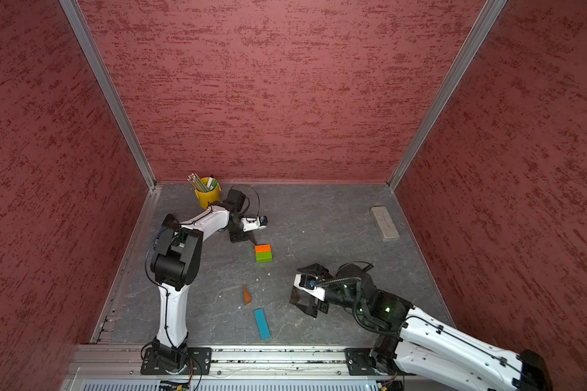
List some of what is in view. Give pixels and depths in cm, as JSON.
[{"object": "green rectangular block", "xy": [260, 258], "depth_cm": 94.3}, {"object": "orange brown triangle block", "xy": [248, 298], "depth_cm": 85.3}, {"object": "orange rectangular block", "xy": [261, 247], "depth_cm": 97.7}, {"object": "teal long block", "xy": [260, 315], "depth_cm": 83.4}, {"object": "white slotted cable duct", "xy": [149, 387], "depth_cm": 71.6}, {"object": "aluminium mounting rail", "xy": [225, 361], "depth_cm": 76.6}]
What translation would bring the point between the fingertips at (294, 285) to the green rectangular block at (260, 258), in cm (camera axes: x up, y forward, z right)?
4.0, 20.3, -9.9
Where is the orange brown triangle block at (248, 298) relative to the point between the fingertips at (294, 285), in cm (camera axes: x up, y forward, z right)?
-7.8, 11.4, -14.3
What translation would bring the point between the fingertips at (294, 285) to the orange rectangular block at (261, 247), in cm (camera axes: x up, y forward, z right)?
7.2, 23.8, -9.7
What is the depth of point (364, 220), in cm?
109.9
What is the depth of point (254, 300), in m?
0.88
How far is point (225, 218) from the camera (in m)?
0.73
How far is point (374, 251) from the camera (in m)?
1.00
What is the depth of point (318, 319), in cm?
83.7
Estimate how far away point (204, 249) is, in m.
1.00
